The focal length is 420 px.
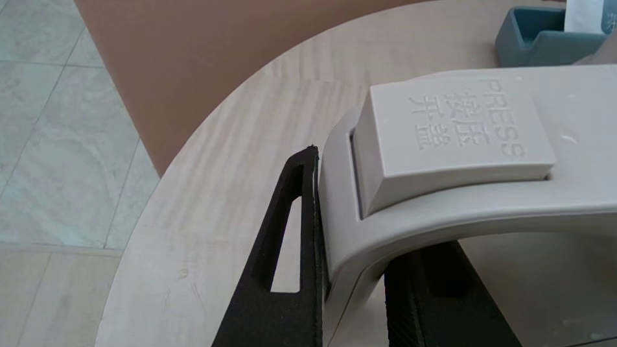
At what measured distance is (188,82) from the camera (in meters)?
0.53

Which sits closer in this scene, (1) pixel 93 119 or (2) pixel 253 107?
(2) pixel 253 107

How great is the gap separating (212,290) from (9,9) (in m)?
1.67

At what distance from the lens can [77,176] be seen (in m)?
1.12

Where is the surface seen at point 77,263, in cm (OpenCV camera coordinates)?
(-54.8, 21.2, 99.9)

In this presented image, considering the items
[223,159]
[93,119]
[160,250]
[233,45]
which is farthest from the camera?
[93,119]

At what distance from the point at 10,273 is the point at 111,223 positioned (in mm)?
243

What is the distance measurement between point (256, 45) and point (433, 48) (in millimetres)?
208

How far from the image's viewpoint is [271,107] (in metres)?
0.30

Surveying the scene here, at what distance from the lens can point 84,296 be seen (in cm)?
96.0

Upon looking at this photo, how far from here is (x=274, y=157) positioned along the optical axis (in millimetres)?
279

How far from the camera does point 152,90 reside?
1.809 feet

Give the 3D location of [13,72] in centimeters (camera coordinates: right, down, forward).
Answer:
(-90.2, -30.9, 130.2)

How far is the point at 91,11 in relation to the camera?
456 millimetres

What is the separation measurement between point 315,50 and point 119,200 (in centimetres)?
91.4

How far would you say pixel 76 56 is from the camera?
4.430 ft

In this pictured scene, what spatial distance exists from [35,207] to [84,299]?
291mm

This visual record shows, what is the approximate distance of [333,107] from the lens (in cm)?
30.6

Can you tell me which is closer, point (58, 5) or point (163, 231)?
point (163, 231)

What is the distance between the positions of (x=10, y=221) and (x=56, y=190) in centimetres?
12.5

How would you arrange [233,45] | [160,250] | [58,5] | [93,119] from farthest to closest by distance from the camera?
[58,5], [93,119], [233,45], [160,250]

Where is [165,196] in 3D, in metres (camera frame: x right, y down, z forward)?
(-0.087, 0.014, 0.260)

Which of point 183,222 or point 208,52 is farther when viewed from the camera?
point 208,52
